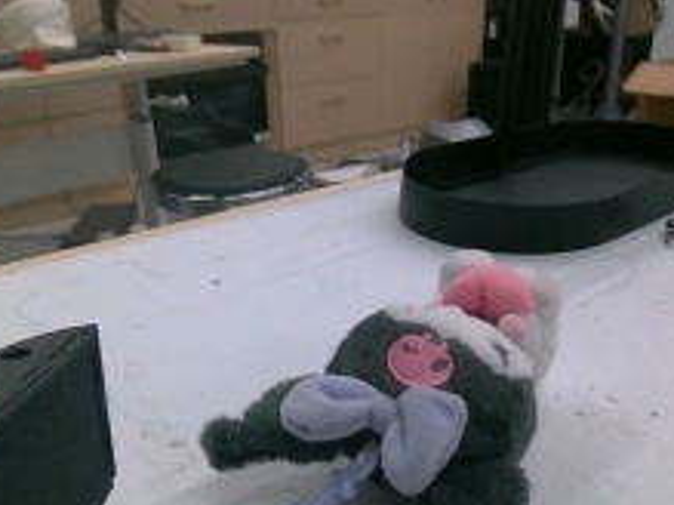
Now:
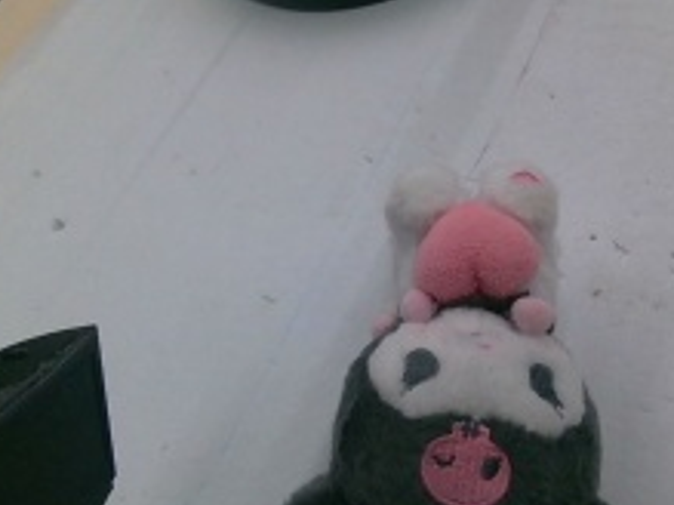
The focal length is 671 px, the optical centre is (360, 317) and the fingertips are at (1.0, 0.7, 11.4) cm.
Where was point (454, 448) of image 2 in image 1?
[420, 345]
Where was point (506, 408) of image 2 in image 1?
[466, 337]
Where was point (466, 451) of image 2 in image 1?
[427, 349]
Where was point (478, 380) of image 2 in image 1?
[455, 320]
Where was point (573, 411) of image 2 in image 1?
[517, 372]
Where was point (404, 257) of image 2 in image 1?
[441, 289]
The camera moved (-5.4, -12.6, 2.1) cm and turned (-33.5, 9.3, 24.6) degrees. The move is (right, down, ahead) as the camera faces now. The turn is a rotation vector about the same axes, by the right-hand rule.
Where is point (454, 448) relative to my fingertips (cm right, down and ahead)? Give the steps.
Match in image 1: (420, 345)
Lens distortion: small
With the camera's turn undone = (420, 345) rotated by (33.5, -9.3, -24.6) degrees = (224, -83)
Shift in y = -83 - 448 = -531 px
Pixels from centre = -83 - 317 = -400 px
Depth = (focal length * move down - pixels from centre * move ahead) / shift = (671 * (-12.6) - (-400) * 2.1) / (-531) = (-8454.6 - (-840)) / (-531) = -7614.6 / (-531) = 14.3 cm
Right of the camera = (x - centre x) * depth / focal length = (454 - 360) * 14.3 / 671 = 2.0 cm
Down from the camera = (y - centre y) * depth / focal length = (448 - 317) * 14.3 / 671 = 2.8 cm
Offset = (right, down, depth) - fingertips = (2.0, 2.8, 14.3) - (1.0, 0.7, 11.4) = (1.0, 2.1, 2.9) cm
Is that point where the fingertips would close? no
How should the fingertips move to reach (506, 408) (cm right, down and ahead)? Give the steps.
Match in image 1: (466, 337)
Lens distortion: small
With the camera's turn undone = (466, 337) rotated by (33.5, -9.3, -24.6) degrees = (269, -116)
Shift in y = -116 - 408 = -524 px
Pixels from centre = -116 - 317 = -433 px
Depth = (focal length * move down - pixels from centre * move ahead) / shift = (671 * (-12.6) - (-433) * 2.1) / (-524) = (-8454.6 - (-909.3)) / (-524) = -7545.3 / (-524) = 14.4 cm
Right of the camera = (x - centre x) * depth / focal length = (506 - 360) * 14.4 / 671 = 3.1 cm
Down from the camera = (y - centre y) * depth / focal length = (408 - 317) * 14.4 / 671 = 2.0 cm
Offset = (right, down, depth) - fingertips = (3.1, 2.0, 14.4) - (1.0, 0.7, 11.4) = (2.1, 1.3, 3.0) cm
Is that point where the fingertips would close? no
